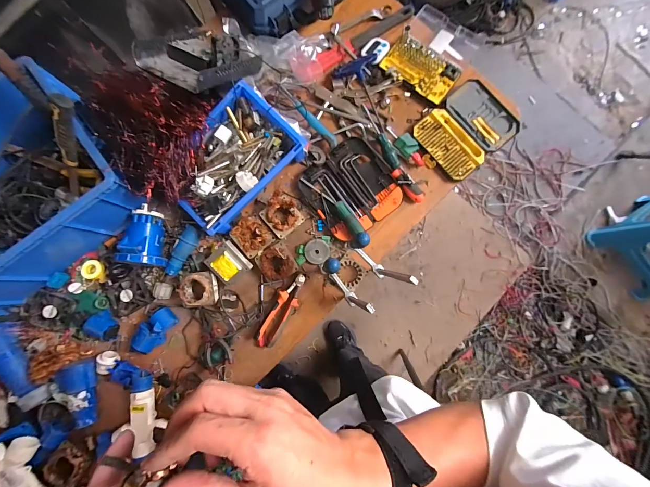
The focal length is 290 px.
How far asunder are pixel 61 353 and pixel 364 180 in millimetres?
844

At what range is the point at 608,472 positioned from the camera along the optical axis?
234mm

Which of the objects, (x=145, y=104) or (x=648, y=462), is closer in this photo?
(x=145, y=104)

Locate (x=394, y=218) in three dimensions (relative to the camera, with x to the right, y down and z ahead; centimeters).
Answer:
(17.4, -6.3, 74.3)

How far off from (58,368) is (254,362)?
437 millimetres

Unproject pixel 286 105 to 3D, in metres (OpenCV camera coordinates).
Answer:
(-0.101, -0.358, 0.762)

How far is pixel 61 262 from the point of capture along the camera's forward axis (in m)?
0.71

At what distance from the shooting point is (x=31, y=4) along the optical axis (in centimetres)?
63.5

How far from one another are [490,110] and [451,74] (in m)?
0.14

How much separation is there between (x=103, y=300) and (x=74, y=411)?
243mm

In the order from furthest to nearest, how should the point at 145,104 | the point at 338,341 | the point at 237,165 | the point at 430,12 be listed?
the point at 338,341
the point at 430,12
the point at 237,165
the point at 145,104

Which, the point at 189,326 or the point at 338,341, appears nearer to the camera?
the point at 189,326

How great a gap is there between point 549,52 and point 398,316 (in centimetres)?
172.2

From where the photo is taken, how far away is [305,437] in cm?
19.3

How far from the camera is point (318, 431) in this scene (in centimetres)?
20.8

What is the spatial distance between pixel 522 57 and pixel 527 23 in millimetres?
206

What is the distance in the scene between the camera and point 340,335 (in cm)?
133.3

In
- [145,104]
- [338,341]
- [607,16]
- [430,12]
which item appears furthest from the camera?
[607,16]

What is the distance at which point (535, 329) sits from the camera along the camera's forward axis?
1426mm

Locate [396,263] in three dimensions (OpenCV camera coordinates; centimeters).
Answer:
(34.6, 9.9, 143.1)

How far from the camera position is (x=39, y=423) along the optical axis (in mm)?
674

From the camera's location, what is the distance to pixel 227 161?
68.5cm
